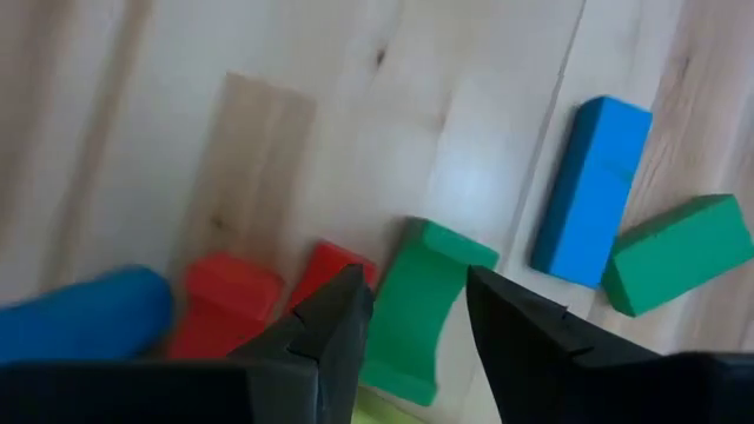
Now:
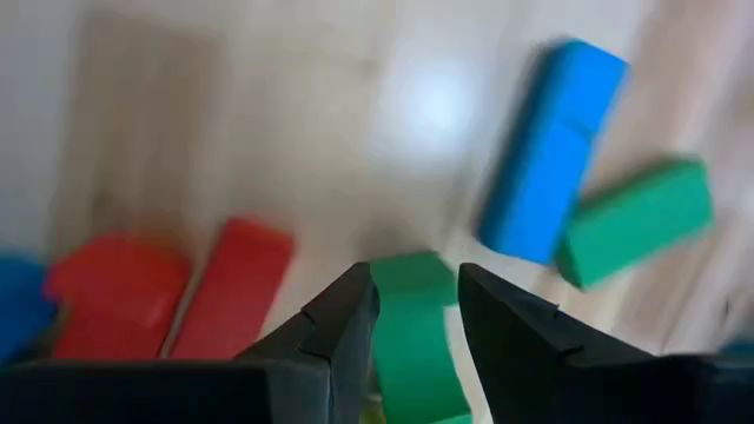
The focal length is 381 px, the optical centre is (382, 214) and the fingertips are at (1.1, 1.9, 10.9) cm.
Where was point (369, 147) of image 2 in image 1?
[432, 190]
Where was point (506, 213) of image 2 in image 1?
[555, 241]
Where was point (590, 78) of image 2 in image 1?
[619, 126]
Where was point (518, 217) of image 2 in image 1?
[566, 244]
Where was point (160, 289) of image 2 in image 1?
[264, 293]
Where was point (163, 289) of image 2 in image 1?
[265, 294]
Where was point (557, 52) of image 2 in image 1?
[590, 107]
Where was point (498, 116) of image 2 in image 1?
[544, 166]
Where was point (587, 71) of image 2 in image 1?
[615, 120]
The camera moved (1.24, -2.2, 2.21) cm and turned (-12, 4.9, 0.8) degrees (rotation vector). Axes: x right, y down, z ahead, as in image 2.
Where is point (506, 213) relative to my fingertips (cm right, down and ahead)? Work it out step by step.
Match in image 1: (555, 241)
Lens distortion: small
Corrected for the turn = (555, 241) rotated by (12, -4.9, -0.8) degrees = (518, 159)
Parallax in y = 159 − 213 = -54 px
Pixels from centre = 159 − 214 = -55 px
Depth = (focal length × move down − pixels from centre × move ahead) / parallax = (381 × (-2.2) − (-55) × 2.21) / (-54) = (-838.2 − (-121.55)) / (-54) = -716.65 / (-54) = 13.3 cm
Right of the camera = (x − centre x) × depth / focal length = (506 − 382) × 13.3 / 381 = 4.3 cm
Down from the camera = (y − centre y) × depth / focal length = (213 − 214) × 13.3 / 381 = 0.0 cm
From the fingertips = (right, down, depth) − fingertips = (4.3, 0.0, 13.3) − (1.1, 1.9, 10.9) = (3.2, -1.9, 2.4) cm
Would closing now pinch that exact spot? no
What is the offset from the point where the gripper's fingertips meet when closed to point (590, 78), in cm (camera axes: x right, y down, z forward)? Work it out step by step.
Match in image 1: (619, 126)
Lens distortion: small
Corrected for the turn = (619, 126) rotated by (12, -4.9, -0.8) degrees = (589, 40)
Parallax in y = 40 − 78 = -38 px
Pixels from centre = 40 − 214 = -174 px
Depth = (focal length × move down − pixels from centre × move ahead) / parallax = (381 × (-2.2) − (-174) × 2.21) / (-38) = (-838.2 − (-384.54)) / (-38) = -453.66 / (-38) = 11.9 cm
Right of the camera = (x − centre x) × depth / focal length = (590 − 382) × 11.9 / 381 = 6.5 cm
Down from the camera = (y − centre y) × depth / focal length = (78 − 214) × 11.9 / 381 = -4.2 cm
From the fingertips = (right, down, depth) − fingertips = (6.5, -4.2, 11.9) − (1.1, 1.9, 10.9) = (5.4, -6.1, 1.0) cm
Would closing now pinch that exact spot? no
